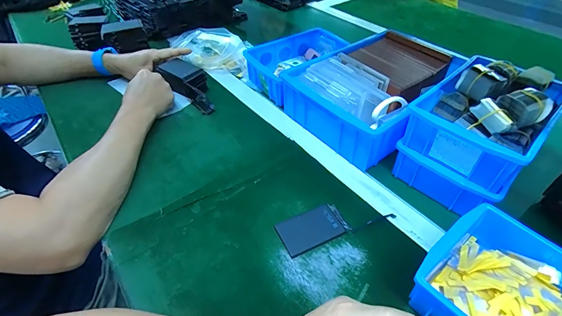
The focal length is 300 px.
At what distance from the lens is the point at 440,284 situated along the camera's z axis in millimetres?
309

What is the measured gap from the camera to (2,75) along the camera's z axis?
0.589m

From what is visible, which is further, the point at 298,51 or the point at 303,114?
the point at 298,51

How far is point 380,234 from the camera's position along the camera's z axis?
37.2cm

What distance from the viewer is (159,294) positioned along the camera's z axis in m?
0.325

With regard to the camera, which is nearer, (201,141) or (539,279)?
(539,279)

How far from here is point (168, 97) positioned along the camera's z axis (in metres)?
0.523

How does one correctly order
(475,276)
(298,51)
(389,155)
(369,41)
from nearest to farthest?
(475,276) < (389,155) < (369,41) < (298,51)

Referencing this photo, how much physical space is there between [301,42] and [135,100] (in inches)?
14.57

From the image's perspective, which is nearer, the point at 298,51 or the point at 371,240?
the point at 371,240

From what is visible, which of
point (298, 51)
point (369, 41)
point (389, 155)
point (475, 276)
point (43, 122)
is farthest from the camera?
point (43, 122)

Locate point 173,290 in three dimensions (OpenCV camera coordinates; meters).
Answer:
(-0.116, 0.143, 0.326)

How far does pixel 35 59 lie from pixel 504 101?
0.799 metres

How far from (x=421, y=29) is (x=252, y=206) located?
28.96 inches

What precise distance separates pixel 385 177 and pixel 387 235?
11.2 cm

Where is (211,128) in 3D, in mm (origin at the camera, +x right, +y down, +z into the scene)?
(-120, -50, 522)

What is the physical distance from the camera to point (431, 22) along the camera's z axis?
2.855ft

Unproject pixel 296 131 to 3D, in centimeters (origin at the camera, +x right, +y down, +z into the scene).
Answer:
(2.8, -4.7, 53.6)

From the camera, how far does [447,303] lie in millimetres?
266

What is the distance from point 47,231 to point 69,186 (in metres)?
0.058

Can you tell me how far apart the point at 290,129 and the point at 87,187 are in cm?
31.5

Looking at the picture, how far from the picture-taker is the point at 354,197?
1.343 ft

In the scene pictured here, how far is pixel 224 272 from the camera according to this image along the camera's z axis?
0.339 m
